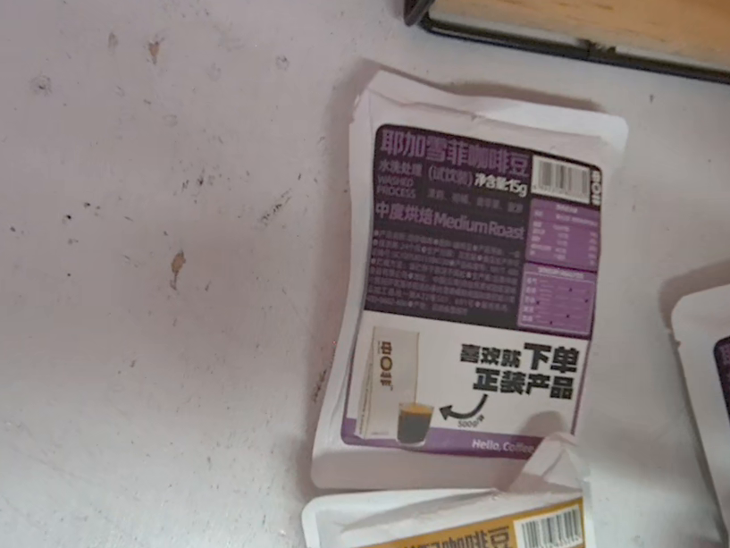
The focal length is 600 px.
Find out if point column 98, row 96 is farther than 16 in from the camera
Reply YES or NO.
NO.
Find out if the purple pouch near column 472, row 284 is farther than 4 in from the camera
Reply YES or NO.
YES.
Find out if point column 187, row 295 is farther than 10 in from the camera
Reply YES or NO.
NO.
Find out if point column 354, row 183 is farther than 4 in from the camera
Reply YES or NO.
YES.
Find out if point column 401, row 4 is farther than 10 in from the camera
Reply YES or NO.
NO.
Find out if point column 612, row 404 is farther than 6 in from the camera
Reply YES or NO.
YES.
